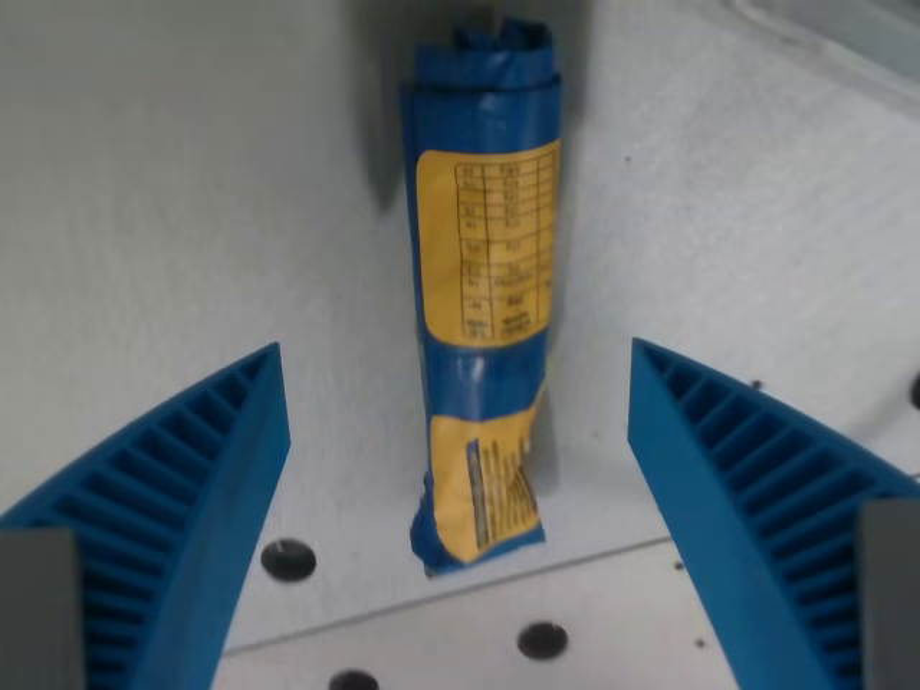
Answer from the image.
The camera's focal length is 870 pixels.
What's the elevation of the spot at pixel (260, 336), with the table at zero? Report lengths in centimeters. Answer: 0.0 cm
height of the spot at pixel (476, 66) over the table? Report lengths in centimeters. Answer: 3.1 cm
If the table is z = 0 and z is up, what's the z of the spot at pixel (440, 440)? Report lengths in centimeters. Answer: 2.9 cm
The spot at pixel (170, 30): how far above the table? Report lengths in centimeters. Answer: 0.0 cm
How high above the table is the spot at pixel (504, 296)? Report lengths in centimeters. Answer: 3.4 cm
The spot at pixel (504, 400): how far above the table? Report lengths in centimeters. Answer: 3.3 cm
